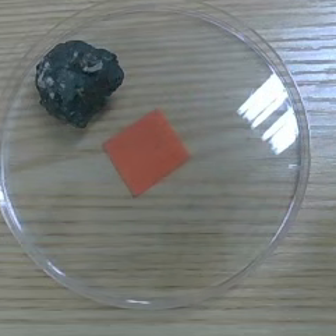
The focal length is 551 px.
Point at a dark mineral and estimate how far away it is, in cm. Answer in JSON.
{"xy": [78, 81], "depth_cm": 15.3}
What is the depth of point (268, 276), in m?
0.157
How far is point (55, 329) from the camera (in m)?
0.155
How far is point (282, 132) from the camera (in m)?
0.169
